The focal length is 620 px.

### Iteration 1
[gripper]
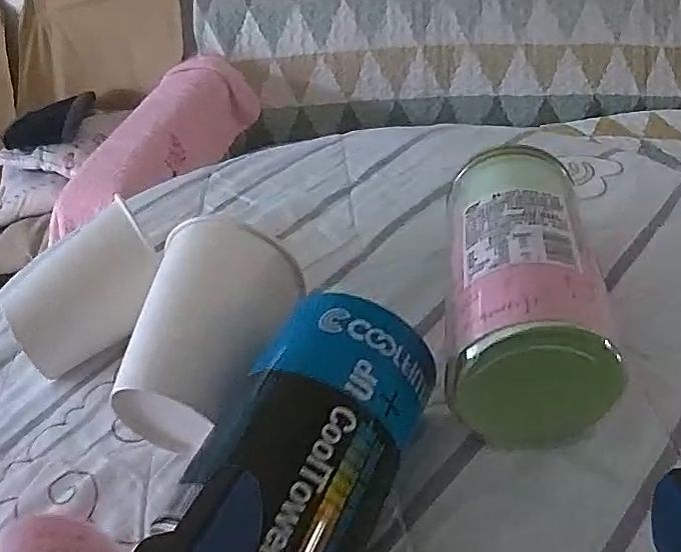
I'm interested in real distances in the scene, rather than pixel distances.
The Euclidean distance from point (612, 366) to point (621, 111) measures 120.2 cm.

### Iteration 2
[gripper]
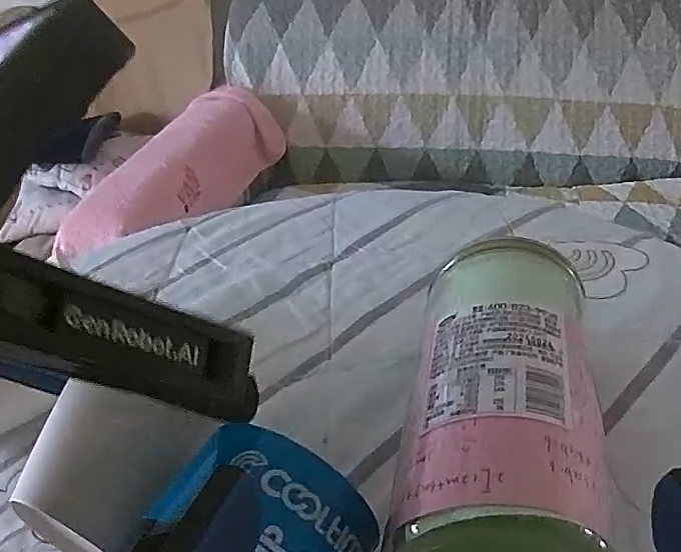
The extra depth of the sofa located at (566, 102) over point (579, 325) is 94.2 cm.
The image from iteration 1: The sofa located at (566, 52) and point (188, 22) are 87.9 cm apart.
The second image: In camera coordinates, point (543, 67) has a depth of 114.2 cm.
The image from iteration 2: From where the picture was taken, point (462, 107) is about 120.4 cm away.
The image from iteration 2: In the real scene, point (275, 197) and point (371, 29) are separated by 39.8 cm, point to point.
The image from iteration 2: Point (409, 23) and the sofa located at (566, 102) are 35.9 cm apart.
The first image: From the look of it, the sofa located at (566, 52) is 118.6 cm from the camera.
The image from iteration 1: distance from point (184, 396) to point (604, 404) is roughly 15.6 cm
